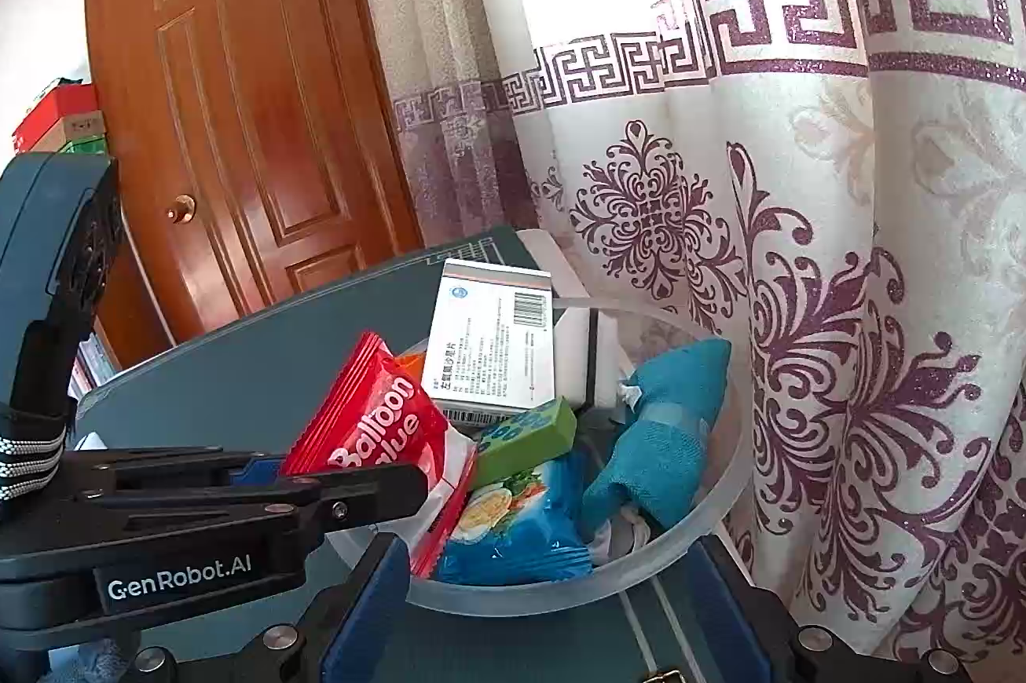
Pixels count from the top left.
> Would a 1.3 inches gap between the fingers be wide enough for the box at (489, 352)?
No
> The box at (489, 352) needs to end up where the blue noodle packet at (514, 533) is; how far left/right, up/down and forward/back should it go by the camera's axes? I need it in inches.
0.7 inches to the right, 2.8 inches down, 2.8 inches back
